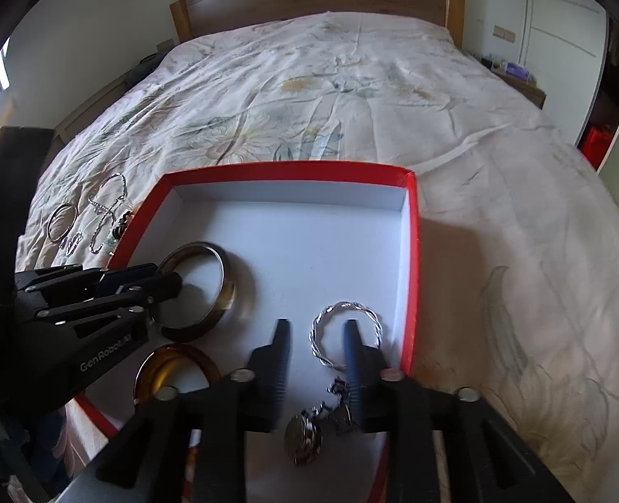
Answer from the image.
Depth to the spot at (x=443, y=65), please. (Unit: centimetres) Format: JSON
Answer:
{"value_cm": 46.3}
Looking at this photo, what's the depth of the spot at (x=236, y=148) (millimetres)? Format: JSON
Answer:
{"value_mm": 252}
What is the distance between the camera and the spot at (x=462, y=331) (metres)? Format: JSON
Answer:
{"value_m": 0.126}
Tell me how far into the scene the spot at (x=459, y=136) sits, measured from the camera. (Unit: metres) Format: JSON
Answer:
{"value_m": 0.218}
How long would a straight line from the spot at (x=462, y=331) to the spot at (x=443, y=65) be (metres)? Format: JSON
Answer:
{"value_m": 0.678}
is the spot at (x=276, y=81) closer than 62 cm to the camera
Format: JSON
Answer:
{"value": true}
